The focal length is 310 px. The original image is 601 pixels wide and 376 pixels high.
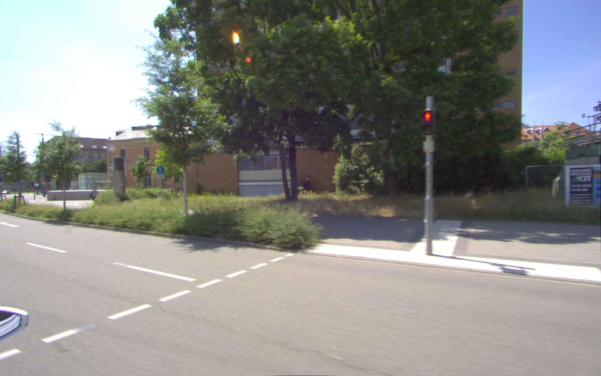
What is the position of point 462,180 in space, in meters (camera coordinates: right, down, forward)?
(10.50, -0.79, 20.02)

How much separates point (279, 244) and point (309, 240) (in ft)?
2.72

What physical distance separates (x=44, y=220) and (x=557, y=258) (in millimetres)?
22984

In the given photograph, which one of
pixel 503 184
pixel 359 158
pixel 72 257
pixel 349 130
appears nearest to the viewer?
pixel 72 257

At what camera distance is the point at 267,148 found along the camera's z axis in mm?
21367

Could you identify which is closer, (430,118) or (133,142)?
(430,118)

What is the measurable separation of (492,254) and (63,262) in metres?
9.79

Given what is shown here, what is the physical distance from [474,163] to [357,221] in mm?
12136

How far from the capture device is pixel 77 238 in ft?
34.4

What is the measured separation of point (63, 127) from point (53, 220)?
5.31m

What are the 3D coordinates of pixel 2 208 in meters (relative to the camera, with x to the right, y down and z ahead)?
(-25.52, 1.25, 26.25)

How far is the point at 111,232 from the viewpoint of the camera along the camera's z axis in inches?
476

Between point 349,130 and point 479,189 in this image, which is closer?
point 349,130

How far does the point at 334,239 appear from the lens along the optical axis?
930 cm

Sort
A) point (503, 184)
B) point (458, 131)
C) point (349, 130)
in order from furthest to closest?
point (503, 184) > point (458, 131) > point (349, 130)

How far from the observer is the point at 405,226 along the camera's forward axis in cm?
1102

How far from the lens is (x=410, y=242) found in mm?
8544

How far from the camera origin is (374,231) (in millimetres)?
10372

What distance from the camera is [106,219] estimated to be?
13.4 m

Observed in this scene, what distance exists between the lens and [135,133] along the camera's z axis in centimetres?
6395

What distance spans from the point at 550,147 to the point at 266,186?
25339 mm

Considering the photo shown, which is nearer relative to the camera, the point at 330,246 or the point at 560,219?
the point at 330,246

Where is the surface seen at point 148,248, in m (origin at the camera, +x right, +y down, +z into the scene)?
(-4.29, 1.48, 8.64)
